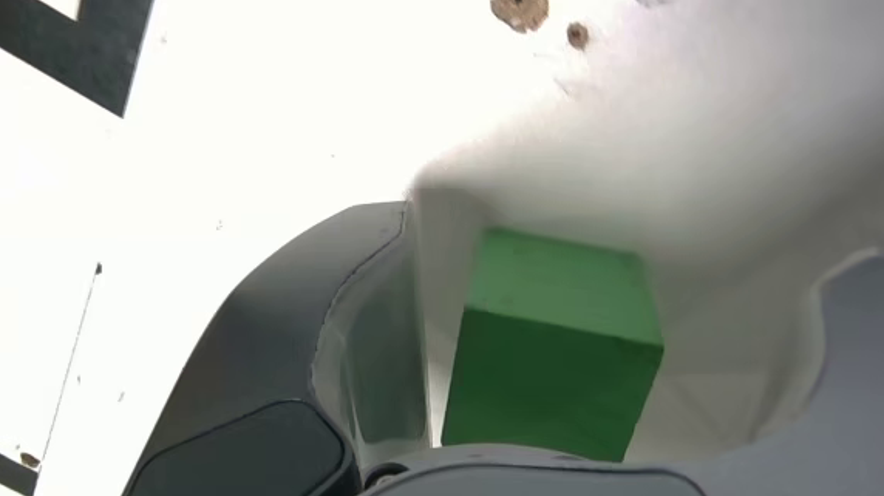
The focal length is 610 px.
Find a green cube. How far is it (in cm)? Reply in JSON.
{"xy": [554, 343], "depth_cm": 11.9}
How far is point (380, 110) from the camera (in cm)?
14.7
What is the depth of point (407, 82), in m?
0.14
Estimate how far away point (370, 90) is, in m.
0.14
